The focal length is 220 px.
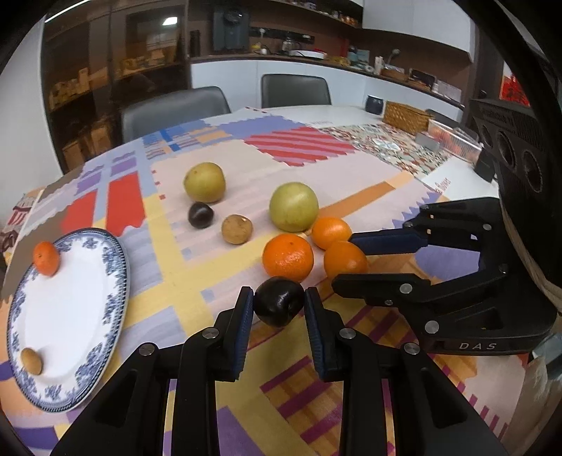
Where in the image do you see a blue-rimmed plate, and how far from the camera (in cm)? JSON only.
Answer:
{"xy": [115, 266], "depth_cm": 15.8}

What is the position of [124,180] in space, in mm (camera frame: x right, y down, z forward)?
(-265, -100, 294)

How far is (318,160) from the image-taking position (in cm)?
34.2

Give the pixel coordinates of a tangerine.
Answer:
(46, 257)

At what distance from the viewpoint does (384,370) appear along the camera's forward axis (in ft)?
0.208

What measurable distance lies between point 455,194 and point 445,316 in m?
0.388

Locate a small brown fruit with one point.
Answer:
(31, 361)

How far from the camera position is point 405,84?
1.214 metres

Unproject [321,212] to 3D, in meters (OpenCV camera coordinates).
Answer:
(0.049, -0.030, 0.241)

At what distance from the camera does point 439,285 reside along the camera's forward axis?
3.40 inches

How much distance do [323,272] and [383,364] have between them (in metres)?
0.120

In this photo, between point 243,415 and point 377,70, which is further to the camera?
point 377,70

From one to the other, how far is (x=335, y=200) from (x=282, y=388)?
0.217m

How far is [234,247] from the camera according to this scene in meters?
0.198

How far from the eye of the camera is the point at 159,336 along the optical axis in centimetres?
13.1

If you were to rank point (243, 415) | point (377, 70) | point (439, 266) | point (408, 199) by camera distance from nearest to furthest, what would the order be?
point (243, 415) → point (439, 266) → point (408, 199) → point (377, 70)

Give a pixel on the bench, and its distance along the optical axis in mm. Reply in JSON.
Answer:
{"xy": [197, 281], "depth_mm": 169}

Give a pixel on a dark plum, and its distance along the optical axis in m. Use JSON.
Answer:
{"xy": [279, 301], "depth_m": 0.112}

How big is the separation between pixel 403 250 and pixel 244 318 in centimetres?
11.7

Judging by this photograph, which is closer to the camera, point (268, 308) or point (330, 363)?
point (330, 363)

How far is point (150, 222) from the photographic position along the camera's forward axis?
21.8 centimetres

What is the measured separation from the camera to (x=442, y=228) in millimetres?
117
